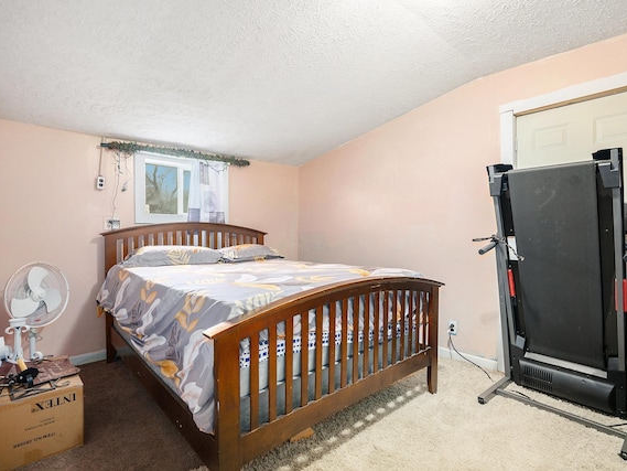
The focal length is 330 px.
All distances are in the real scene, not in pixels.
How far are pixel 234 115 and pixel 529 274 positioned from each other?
254 cm

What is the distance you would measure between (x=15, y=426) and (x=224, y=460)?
3.61 feet

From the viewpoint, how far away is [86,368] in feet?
8.77

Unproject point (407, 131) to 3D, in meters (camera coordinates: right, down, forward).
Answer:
(0.92, -1.02, 3.28)

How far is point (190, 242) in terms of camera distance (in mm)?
3421

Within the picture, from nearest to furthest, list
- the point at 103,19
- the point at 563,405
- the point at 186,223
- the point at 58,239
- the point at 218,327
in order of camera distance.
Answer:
the point at 218,327 < the point at 103,19 < the point at 563,405 < the point at 58,239 < the point at 186,223

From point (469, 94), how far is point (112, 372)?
3744 mm

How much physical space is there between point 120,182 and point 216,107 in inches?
46.0

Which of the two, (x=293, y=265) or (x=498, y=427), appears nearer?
(x=498, y=427)

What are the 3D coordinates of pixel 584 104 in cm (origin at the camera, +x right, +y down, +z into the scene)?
(189, -91, 235)

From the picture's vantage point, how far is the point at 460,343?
294cm

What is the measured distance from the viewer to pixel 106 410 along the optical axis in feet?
6.63

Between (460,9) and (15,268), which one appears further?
(15,268)

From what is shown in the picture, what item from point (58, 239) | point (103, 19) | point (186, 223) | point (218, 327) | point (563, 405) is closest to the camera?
point (218, 327)

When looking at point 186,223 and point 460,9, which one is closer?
point 460,9

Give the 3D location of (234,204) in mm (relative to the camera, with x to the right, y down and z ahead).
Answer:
(-928, -361, 3831)

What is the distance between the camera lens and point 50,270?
2.07 meters

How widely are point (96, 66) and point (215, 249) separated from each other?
1817 millimetres

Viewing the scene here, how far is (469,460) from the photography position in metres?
1.60

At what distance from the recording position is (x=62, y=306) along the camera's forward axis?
82.4 inches

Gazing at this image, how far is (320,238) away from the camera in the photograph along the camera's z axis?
13.7 feet

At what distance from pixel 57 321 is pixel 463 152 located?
3.72 metres

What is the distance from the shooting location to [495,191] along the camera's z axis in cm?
209
